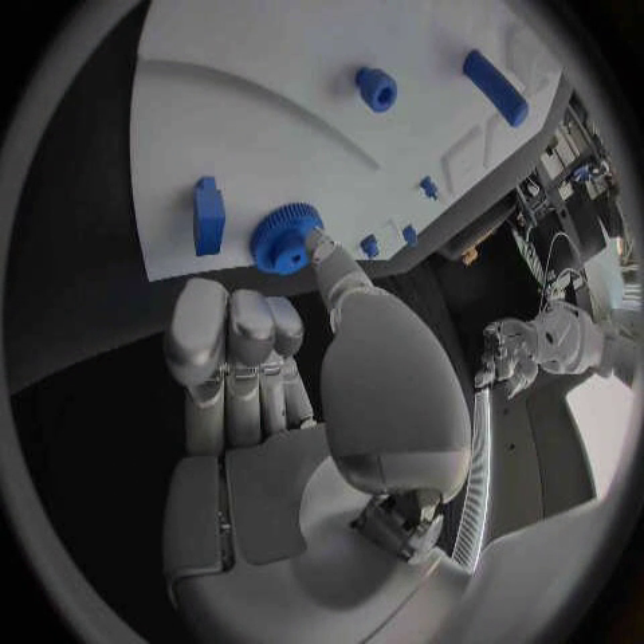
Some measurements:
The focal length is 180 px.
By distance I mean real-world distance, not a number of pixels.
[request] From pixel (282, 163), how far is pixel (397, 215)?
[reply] 170mm
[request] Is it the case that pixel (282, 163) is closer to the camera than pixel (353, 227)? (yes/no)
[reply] yes
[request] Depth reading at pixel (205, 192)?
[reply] 63mm
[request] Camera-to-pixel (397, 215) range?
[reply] 198mm
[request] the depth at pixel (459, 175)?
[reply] 146mm
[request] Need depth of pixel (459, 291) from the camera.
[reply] 2079mm
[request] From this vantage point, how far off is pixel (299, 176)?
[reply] 97mm
